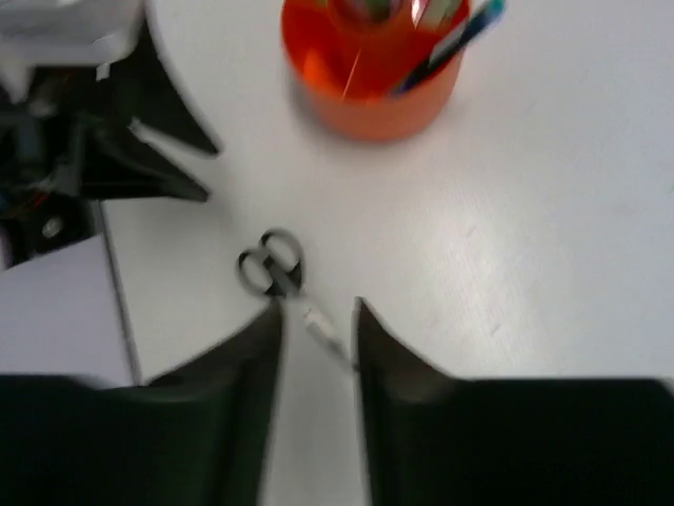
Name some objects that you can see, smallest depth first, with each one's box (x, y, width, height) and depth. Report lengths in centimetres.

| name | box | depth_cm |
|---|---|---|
| blue pen | [392, 0, 112, 95] | 33.2 |
| orange cup | [281, 0, 189, 140] | 38.0 |
| black-handled scissors | [237, 229, 67, 69] | 39.2 |

